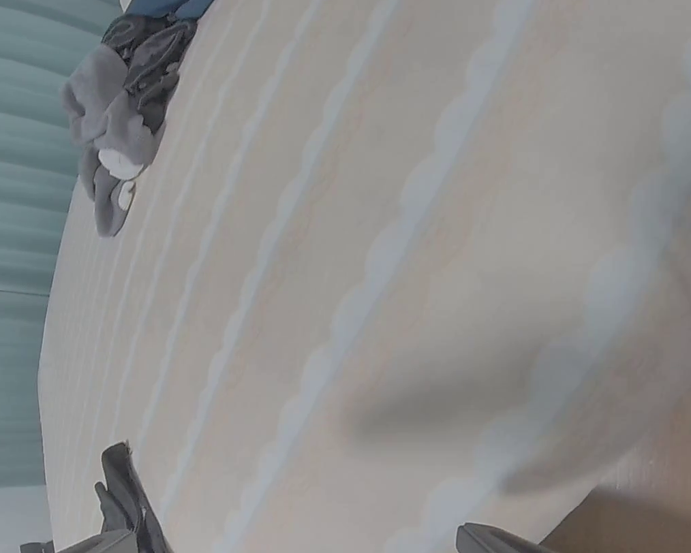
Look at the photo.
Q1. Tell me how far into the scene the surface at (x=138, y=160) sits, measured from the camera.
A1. 37.0 centimetres

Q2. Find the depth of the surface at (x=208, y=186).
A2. 26.0 centimetres

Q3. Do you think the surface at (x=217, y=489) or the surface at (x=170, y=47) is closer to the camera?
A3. the surface at (x=217, y=489)

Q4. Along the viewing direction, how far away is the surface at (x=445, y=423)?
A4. 11.0 centimetres

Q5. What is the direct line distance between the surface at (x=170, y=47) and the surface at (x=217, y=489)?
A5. 48.8 centimetres

